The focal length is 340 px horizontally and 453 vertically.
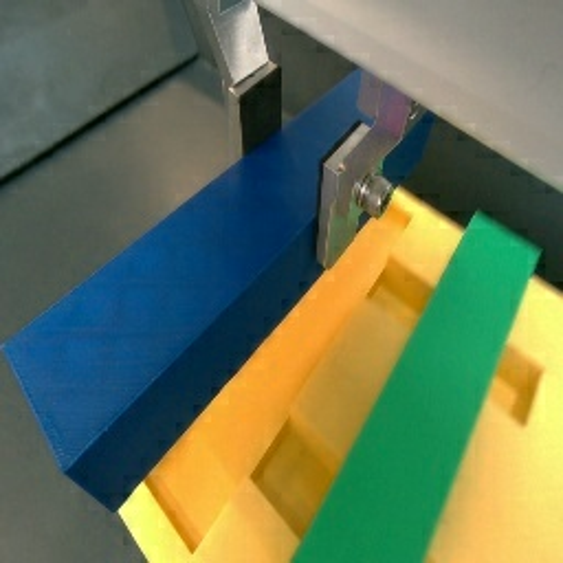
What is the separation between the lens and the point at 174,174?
33.7 cm

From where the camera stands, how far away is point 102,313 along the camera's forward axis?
109 mm

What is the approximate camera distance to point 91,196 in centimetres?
32.1

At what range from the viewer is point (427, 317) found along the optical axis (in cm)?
16.8

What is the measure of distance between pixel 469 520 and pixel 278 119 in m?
0.159

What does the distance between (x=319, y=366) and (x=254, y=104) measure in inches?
4.14

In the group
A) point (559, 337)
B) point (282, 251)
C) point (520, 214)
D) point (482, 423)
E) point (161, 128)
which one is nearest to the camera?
point (282, 251)

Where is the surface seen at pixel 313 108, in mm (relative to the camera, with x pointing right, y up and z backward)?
(19, 64, -168)

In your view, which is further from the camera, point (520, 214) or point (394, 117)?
point (520, 214)

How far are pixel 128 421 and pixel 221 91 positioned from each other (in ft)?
1.209

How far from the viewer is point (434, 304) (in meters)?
0.172

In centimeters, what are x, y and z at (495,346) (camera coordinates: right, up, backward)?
(10.4, -2.3, -16.1)

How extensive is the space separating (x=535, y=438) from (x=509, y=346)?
0.132ft

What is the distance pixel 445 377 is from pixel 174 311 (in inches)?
4.71

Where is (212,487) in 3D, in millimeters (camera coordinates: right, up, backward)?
(-30, -74, -164)

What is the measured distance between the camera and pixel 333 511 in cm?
12.9

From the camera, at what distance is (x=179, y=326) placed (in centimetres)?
10.8

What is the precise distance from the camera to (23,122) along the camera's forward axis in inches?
13.20

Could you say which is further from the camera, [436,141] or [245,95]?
[436,141]

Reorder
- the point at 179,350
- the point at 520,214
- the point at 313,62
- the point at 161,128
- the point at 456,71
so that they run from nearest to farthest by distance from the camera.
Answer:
the point at 456,71, the point at 179,350, the point at 520,214, the point at 313,62, the point at 161,128

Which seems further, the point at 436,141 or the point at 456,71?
the point at 436,141

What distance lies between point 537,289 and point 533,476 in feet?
0.305

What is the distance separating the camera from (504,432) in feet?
0.555
